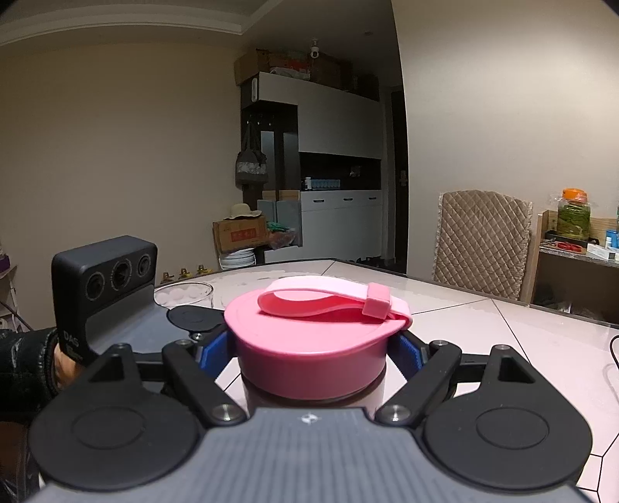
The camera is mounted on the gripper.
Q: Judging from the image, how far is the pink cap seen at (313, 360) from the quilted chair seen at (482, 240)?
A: Roughly 116.3 cm.
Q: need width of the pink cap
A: Roughly 6.4 cm.
